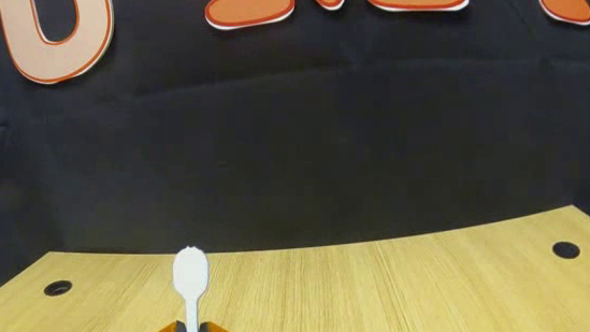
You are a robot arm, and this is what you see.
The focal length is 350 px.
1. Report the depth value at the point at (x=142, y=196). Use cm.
53.0
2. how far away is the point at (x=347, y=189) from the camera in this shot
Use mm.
498
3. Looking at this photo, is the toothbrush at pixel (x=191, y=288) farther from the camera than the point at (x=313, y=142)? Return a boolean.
false
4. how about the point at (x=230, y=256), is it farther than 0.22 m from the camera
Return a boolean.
true
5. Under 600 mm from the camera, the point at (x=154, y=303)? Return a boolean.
true
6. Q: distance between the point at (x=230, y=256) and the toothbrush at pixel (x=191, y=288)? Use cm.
42.5
